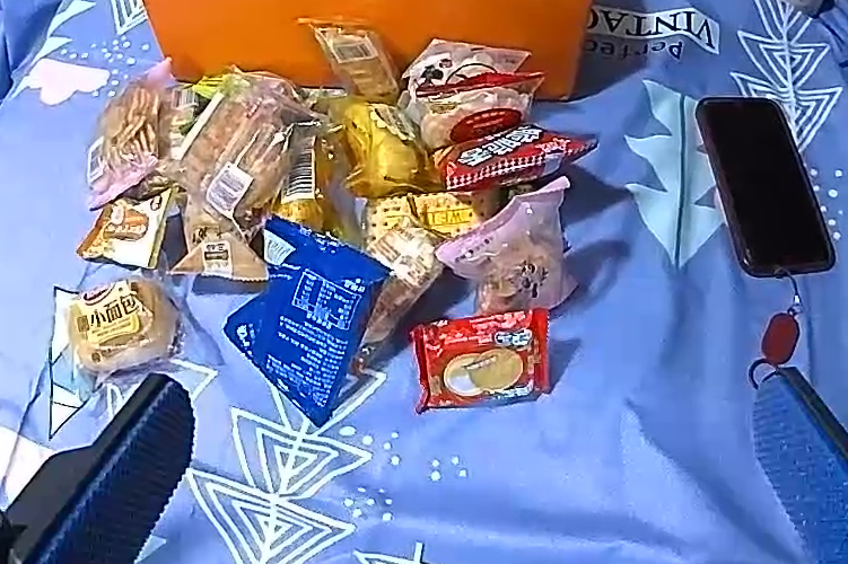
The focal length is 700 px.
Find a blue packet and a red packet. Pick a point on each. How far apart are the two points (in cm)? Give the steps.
Blue packet: pixel (305, 316), depth: about 39.0 cm
Red packet: pixel (480, 361), depth: about 39.5 cm
Gap in the image plane: about 10.5 cm
Depth gap = 39.5 - 39.0 = 0.5 cm
Straight-line distance = sqrt(gap in the image plane^2 + depth gap^2) = sqrt(10.5^2 + 0.5^2) = 10.5 cm
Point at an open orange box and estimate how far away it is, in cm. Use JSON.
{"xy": [363, 10], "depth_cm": 47.4}
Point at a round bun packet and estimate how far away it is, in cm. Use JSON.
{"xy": [119, 324], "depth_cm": 39.2}
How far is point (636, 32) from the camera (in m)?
0.601
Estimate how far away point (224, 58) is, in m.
0.522
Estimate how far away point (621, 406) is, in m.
0.411
